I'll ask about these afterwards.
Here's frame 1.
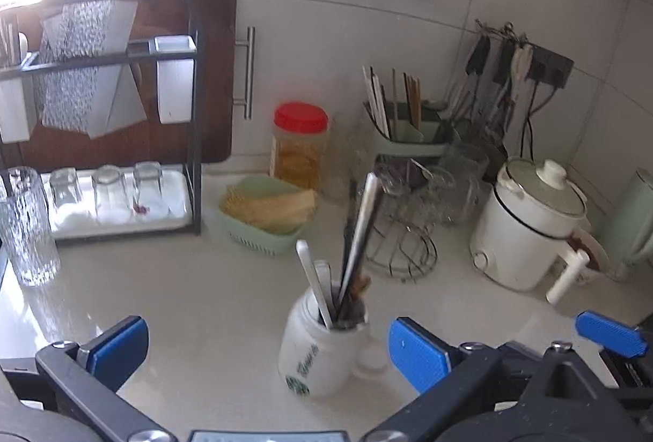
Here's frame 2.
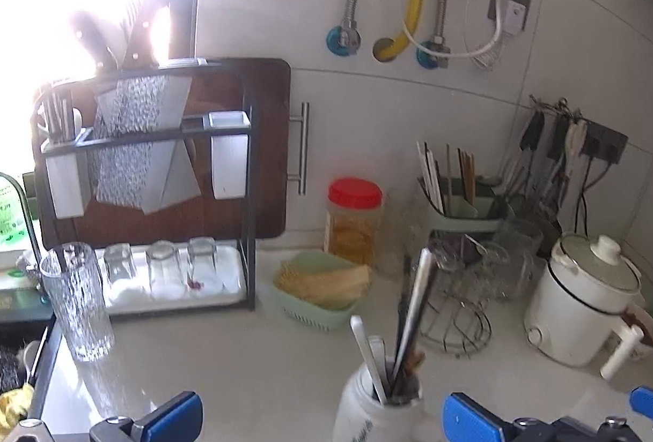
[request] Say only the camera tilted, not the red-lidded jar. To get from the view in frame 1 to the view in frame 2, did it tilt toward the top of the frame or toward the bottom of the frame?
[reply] Toward the top of the frame.
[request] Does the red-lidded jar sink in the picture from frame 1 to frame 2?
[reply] Yes.
